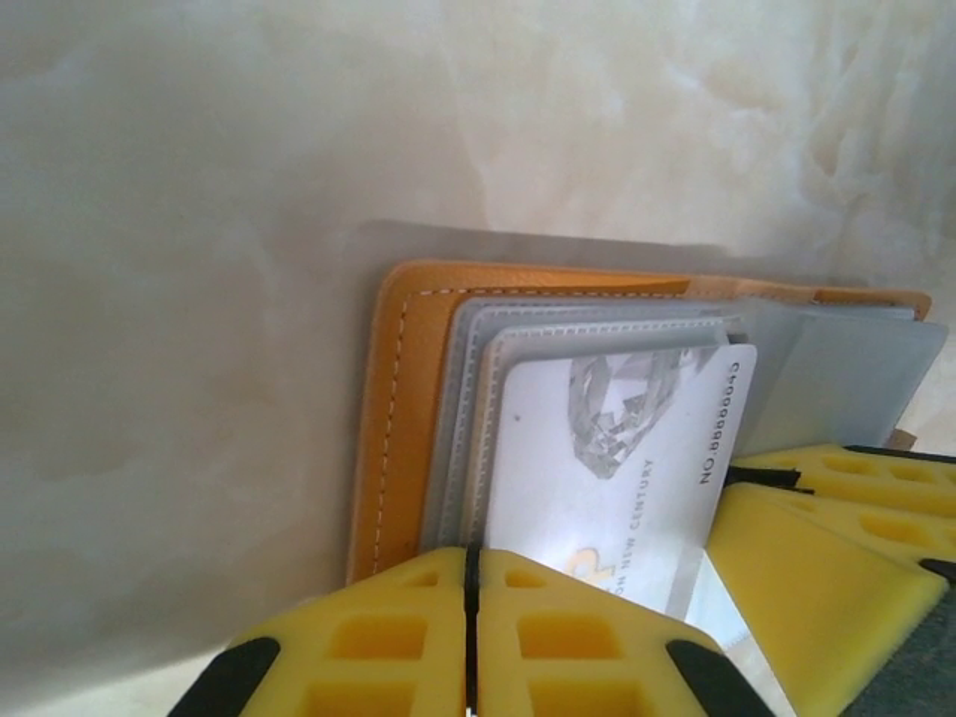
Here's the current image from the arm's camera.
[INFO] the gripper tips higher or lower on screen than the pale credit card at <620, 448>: lower
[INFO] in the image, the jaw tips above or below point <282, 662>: above
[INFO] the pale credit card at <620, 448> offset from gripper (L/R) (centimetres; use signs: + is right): 2.5
